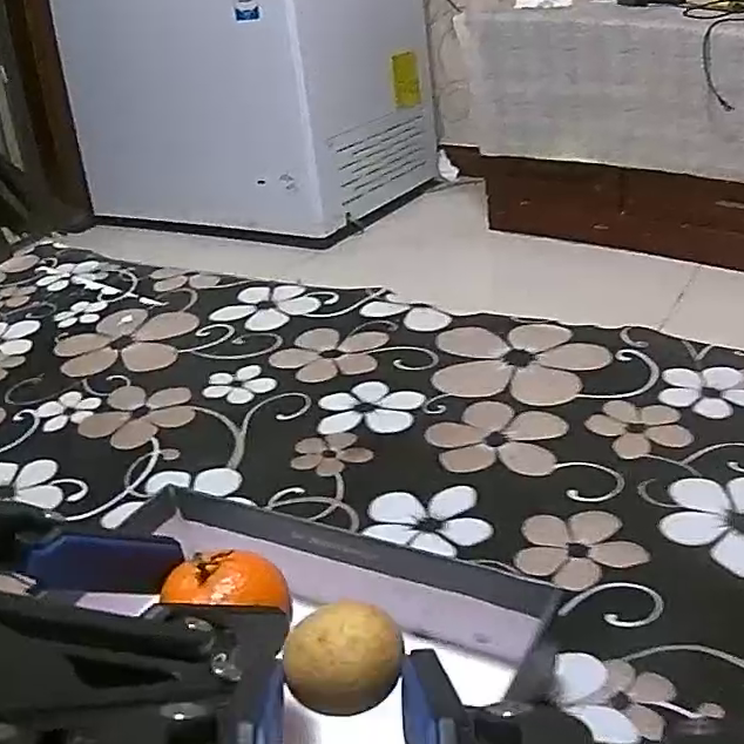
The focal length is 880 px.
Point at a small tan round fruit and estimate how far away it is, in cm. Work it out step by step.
Location: (344, 653)
Opposite edges: (343, 602), (343, 715)
Span in pixels = 715 - 602 = 113 px
Actual span ≈ 1.8 cm
Depth = focal length · actual span / span in pixels = 880 · 1.8 / 113 = 14.0 cm
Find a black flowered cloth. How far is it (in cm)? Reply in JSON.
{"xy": [722, 541], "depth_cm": 35.5}
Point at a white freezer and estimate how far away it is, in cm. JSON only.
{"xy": [239, 28], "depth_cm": 174.8}
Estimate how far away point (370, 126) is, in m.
1.983
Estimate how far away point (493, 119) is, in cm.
178.5
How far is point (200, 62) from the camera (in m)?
1.863
